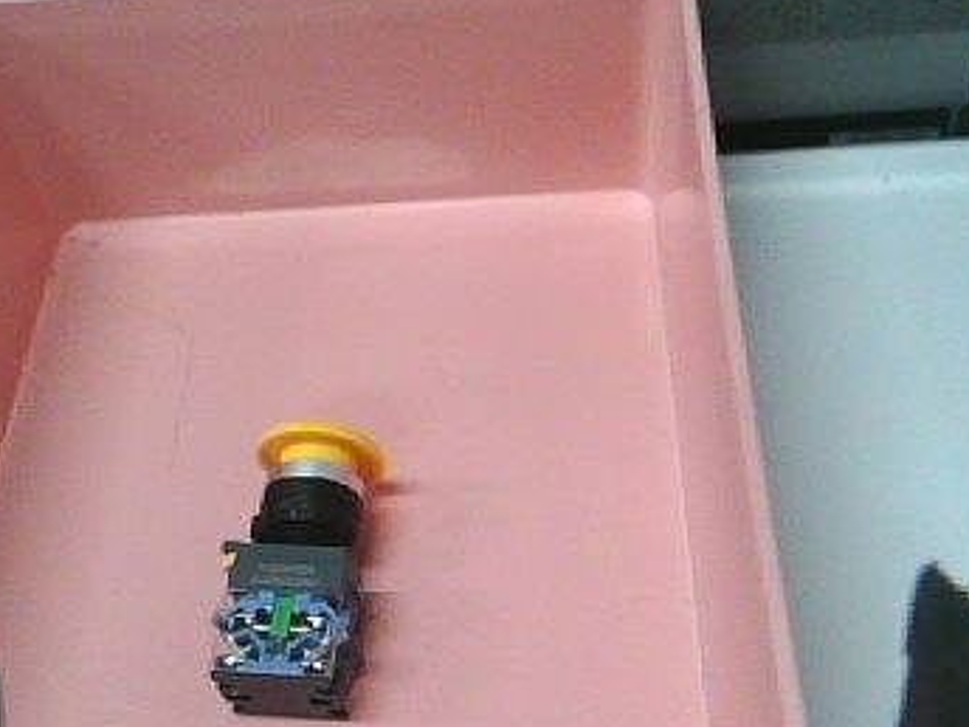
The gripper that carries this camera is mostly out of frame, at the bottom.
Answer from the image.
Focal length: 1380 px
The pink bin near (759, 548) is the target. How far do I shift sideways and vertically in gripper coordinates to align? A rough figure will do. right by 7 centimeters, then down by 7 centimeters
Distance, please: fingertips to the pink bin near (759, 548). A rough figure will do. 19 centimeters
